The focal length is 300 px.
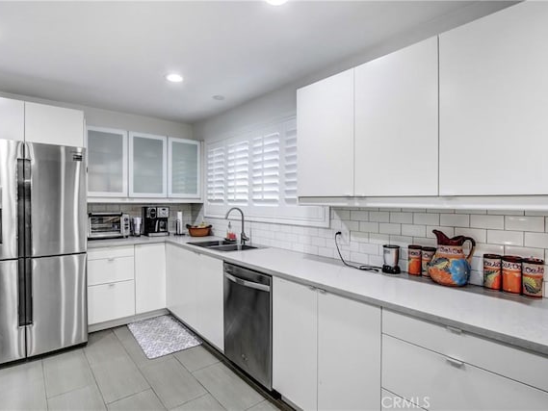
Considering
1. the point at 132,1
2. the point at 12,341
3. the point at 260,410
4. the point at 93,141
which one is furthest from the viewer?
the point at 93,141

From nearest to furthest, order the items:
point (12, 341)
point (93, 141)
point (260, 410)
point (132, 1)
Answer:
point (132, 1)
point (260, 410)
point (12, 341)
point (93, 141)

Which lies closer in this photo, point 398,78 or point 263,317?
point 398,78

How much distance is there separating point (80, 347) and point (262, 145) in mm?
2595

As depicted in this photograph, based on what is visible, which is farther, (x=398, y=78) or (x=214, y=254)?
(x=214, y=254)

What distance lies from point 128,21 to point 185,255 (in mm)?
2069

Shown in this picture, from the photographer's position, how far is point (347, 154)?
197 cm

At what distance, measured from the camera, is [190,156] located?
13.4 ft

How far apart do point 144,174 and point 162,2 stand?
238 cm

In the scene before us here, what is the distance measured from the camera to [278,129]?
2.94 metres

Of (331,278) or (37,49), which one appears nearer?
(331,278)

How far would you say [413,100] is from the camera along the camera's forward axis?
1.65m

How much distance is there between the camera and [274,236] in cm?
307

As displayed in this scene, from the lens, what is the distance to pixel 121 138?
3.53 m

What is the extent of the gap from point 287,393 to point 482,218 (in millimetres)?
1584

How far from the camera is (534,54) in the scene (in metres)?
1.28

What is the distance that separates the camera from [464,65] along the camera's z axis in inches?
57.8

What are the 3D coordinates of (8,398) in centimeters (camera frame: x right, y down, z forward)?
(-184, 133, 204)

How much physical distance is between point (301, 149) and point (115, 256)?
2294 millimetres

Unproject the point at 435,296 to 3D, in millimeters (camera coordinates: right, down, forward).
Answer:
(786, 446, 1503)

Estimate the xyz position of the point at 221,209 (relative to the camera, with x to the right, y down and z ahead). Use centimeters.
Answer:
(-67, 5, 384)

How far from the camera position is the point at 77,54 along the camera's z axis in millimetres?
2240

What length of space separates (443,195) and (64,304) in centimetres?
309
